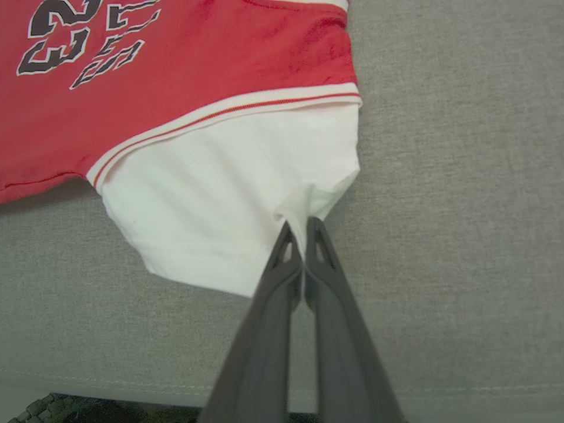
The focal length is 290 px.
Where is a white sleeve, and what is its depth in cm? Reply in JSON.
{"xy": [214, 199], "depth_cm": 17.1}
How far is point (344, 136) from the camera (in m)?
0.168
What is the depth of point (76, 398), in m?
0.187
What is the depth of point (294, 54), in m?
0.181
